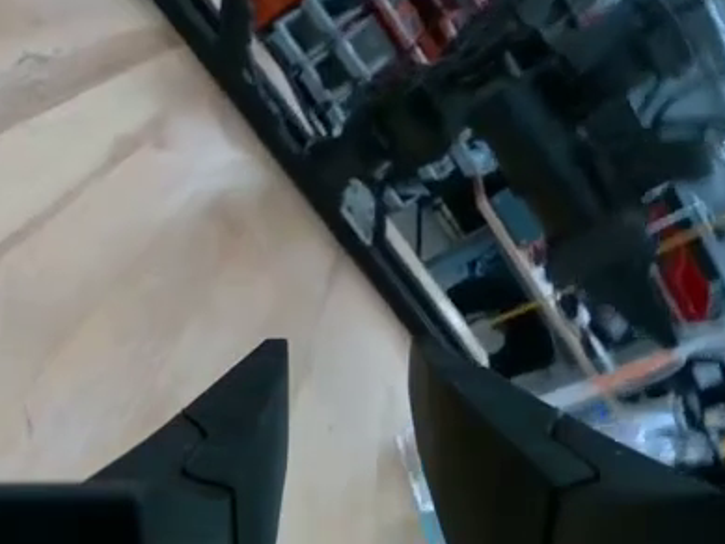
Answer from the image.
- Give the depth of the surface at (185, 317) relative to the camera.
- I'd estimate 33.8cm.
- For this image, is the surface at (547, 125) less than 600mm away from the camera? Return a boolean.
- true
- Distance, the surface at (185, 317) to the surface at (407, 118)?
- My estimate is 28.3cm.
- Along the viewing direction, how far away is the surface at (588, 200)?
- About 40.1cm from the camera.
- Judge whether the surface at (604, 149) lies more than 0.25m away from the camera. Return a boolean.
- true
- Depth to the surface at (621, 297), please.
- Roughly 41.2cm.
